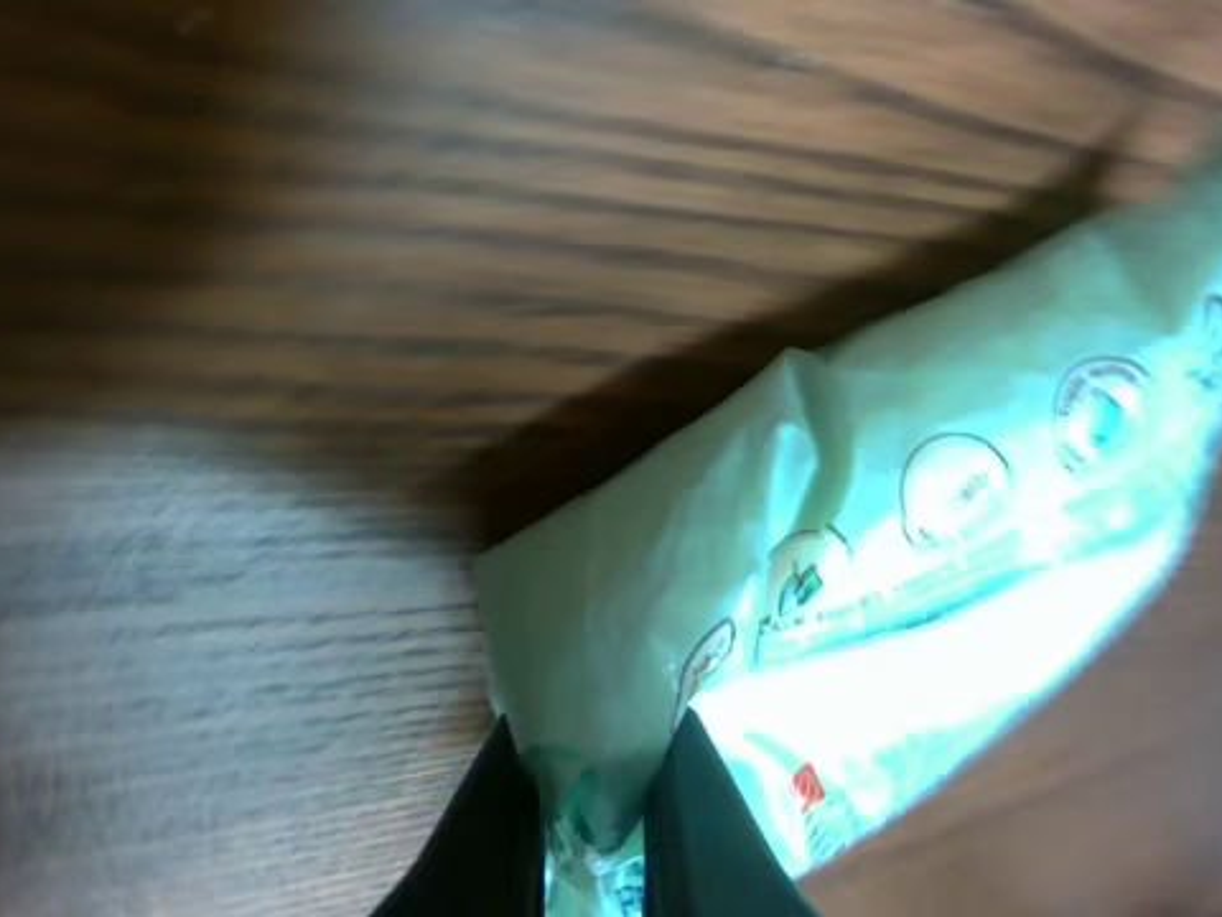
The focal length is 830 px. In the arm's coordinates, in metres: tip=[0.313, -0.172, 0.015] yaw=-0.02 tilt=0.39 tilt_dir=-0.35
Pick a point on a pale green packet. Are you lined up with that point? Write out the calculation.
Pale green packet: pixel (866, 559)
Going straight down, the gripper lands at: (509, 610)
Offset right in the picture ≈ 0.033 m
Offset up in the picture ≈ 0.023 m
Picture right, in the arm's axes = (cos(yaw), sin(yaw)) = (cos(-0.02), sin(-0.02)) = (1.000, -0.020)
Picture up, in the arm's axes = (-sin(yaw), cos(yaw)) = (0.020, 1.000)
Move = offset right × picture right + offset up × picture up = 0.033 × (1.000, -0.020) + 0.023 × (0.020, 1.000) = (0.033, 0.022) m
Goal = tip + move = (0.313, -0.172) + (0.033, 0.022) = (0.346, -0.150) m
Length of the move = √(0.033² + 0.022²) = 0.040 m
Lined up (within 0.02 m)? 0.040 ≥ 0.02, so no
